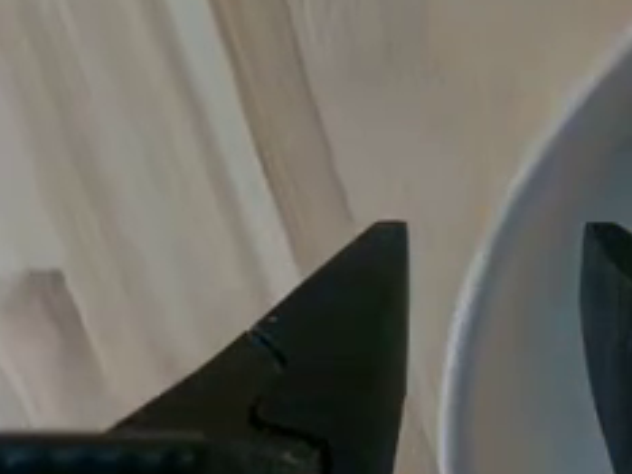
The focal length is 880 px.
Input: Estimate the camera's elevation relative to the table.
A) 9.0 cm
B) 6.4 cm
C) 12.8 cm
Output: C
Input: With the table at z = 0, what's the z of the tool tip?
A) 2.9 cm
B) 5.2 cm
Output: A
